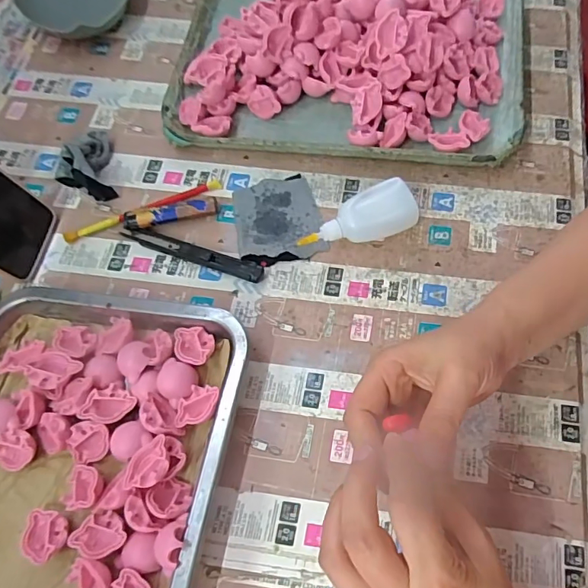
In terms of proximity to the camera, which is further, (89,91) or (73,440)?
(89,91)

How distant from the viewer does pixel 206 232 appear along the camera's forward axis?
0.44 metres

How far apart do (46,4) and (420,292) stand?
1.680ft

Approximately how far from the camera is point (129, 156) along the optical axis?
50.0cm

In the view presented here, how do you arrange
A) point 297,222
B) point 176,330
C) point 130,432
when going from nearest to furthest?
point 130,432 < point 176,330 < point 297,222

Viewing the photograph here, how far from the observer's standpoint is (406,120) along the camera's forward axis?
0.44 m

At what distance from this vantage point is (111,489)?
0.32 meters

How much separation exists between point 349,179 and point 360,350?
0.17 metres

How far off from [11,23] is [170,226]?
1.148ft

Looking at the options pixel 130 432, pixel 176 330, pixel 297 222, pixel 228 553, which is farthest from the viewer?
pixel 297 222

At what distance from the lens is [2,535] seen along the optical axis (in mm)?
338

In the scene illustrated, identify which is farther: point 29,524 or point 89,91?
point 89,91

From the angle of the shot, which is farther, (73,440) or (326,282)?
(326,282)

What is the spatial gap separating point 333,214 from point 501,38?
10.30 inches

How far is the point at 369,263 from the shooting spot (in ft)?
1.33

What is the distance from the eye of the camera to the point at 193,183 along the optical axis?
47.6 cm

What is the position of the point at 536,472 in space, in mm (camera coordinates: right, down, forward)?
(171, 126, 299)

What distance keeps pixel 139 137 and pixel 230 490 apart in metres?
0.36

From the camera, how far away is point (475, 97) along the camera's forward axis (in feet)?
1.48

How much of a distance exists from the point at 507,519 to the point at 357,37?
0.46 m

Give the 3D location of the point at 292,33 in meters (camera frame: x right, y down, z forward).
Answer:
(0.003, -0.235, 0.463)

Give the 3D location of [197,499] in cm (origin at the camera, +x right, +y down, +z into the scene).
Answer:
(-6.2, 13.7, 30.9)

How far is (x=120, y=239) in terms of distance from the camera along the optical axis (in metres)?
0.45
